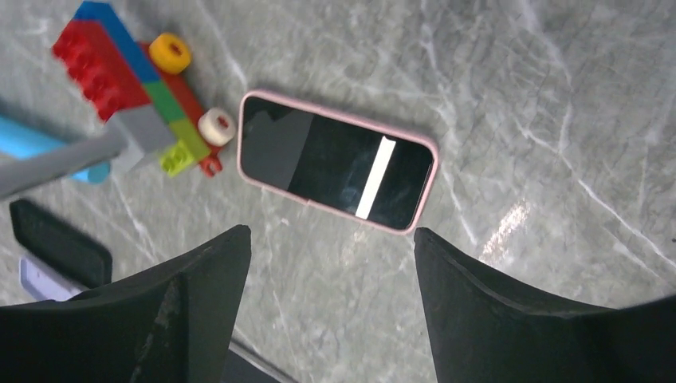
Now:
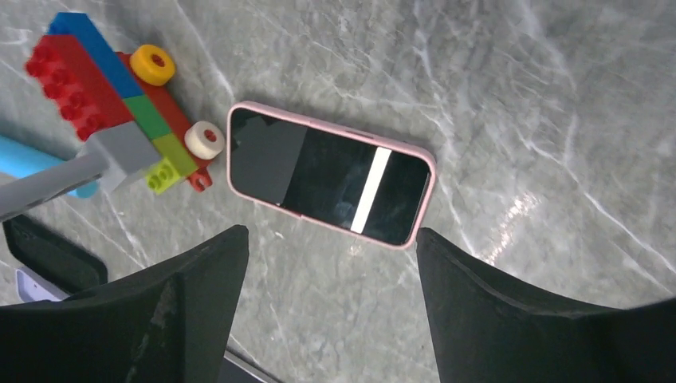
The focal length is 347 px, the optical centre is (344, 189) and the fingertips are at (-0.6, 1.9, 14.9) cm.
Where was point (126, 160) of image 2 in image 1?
[144, 140]
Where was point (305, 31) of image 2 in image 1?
[318, 24]
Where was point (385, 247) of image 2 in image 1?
[388, 233]
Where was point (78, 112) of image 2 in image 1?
[100, 94]
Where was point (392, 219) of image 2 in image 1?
[396, 204]
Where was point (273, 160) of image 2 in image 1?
[282, 147]
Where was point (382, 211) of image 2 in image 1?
[386, 197]
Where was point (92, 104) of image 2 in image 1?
[113, 87]
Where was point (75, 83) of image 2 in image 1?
[99, 66]
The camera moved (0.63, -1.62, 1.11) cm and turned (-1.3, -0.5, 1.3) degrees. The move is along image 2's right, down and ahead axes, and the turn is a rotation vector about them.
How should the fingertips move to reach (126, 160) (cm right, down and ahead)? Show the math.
In image 1: (144, 140)
Lens distortion: small
With the camera's turn undone = (144, 140) rotated by (1.3, 0.5, -1.3) degrees = (146, 137)
Parallax in y = 137 − 160 = -23 px
Pixels from centre = 137 − 189 = -52 px
Depth = (focal length × move down − pixels from centre × move ahead) / parallax = (347 × (-1.62) − (-52) × 1.11) / (-23) = (-562.14 − (-57.72)) / (-23) = -504.42 / (-23) = 21.9 cm
Right of the camera ≈ -13.9 cm
Down from the camera ≈ -1.9 cm
Offset = (right, down, depth) − fingertips = (-13.9, -1.9, 21.9) − (-0.6, 1.9, 14.9) = (-13.3, -3.8, 7.0) cm
Would the fingertips close on that exact spot? no
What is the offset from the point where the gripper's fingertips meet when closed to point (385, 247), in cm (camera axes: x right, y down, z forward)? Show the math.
In image 1: (388, 233)
Lens distortion: small
With the camera's turn undone = (388, 233) rotated by (1.3, 0.5, -1.3) degrees = (392, 224)
Parallax in y = 224 − 247 = -23 px
Pixels from centre = 224 − 189 = 35 px
Depth = (focal length × move down − pixels from centre × move ahead) / parallax = (347 × (-1.62) − 35 × 1.11) / (-23) = (-562.14 − 38.85) / (-23) = -600.99 / (-23) = 26.1 cm
Right of the camera = (x − centre x) × depth / focal length = (385 − 344) × 26.1 / 347 = 3.1 cm
Down from the camera = (y − centre y) × depth / focal length = (247 − 189) × 26.1 / 347 = 4.4 cm
Offset = (right, down, depth) − fingertips = (3.1, 4.4, 26.1) − (-0.6, 1.9, 14.9) = (3.7, 2.5, 11.2) cm
Would the fingertips close on that exact spot? no
